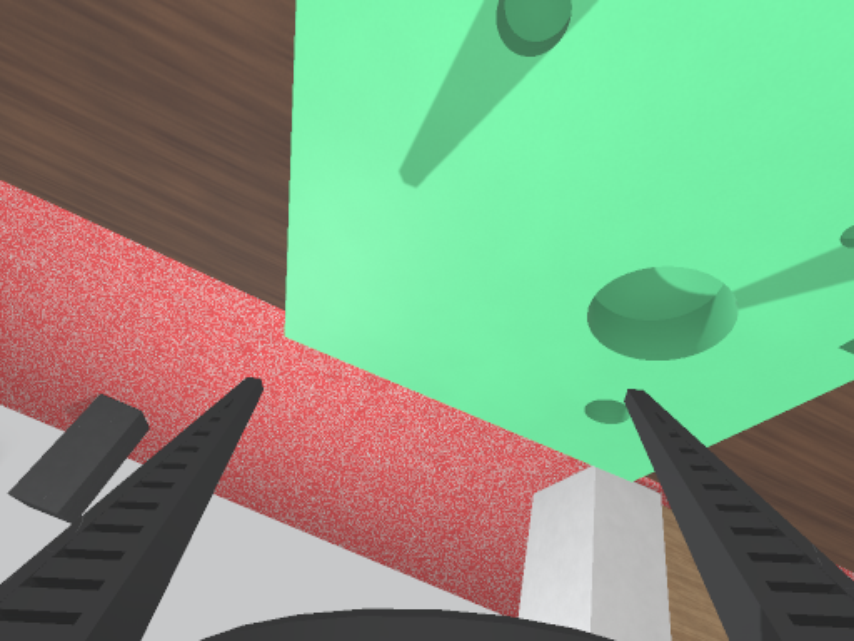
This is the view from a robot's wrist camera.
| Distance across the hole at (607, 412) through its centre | 1.6cm |
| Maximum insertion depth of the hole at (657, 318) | 1.8cm |
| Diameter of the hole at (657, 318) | 3.8cm |
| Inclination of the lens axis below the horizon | 40 deg |
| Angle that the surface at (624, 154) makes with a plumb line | 90 deg |
